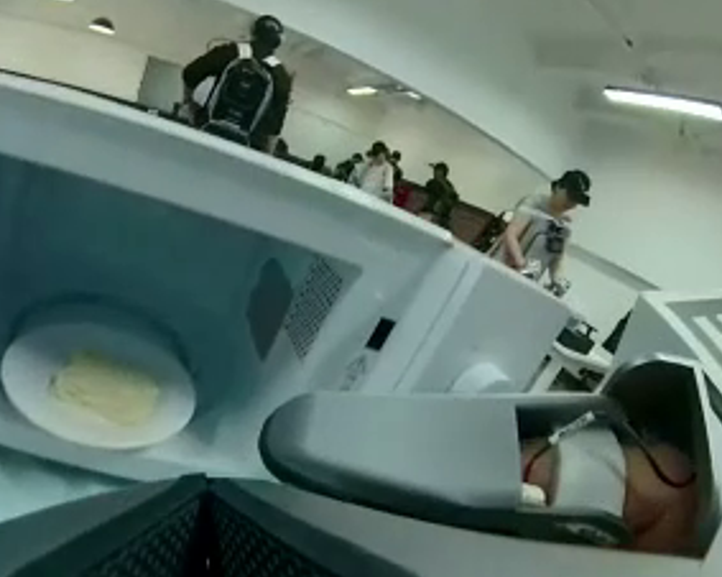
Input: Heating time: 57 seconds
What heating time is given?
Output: The heating time given is 57 seconds.
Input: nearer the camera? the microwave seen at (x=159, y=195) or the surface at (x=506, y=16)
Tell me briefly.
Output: The nearer one is the microwave seen at (x=159, y=195).
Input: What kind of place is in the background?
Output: It is a large indoor room with white walls, ceiling lights and several people.
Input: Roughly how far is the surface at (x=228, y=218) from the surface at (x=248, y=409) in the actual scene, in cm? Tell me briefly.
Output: roughly 18.5 cm
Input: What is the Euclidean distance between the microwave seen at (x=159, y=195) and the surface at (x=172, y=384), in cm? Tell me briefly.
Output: That's roughly 17.5 cm.
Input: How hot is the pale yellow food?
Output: Can't tell from the photo.
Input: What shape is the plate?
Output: Round.
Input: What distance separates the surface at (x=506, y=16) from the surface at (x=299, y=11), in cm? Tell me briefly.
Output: Estimated: 242.5 cm.
